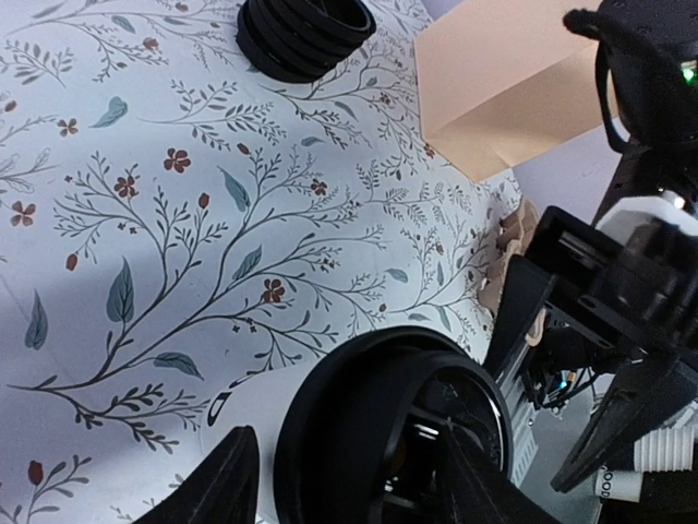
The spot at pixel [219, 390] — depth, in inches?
7.0 inches.
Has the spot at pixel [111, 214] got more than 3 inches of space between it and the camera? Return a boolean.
True
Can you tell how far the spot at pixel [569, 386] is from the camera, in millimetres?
486 millimetres.
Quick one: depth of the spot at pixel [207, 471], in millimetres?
68 millimetres.
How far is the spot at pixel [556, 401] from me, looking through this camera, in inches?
17.8 inches.
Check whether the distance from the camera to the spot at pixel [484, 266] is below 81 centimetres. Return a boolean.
True
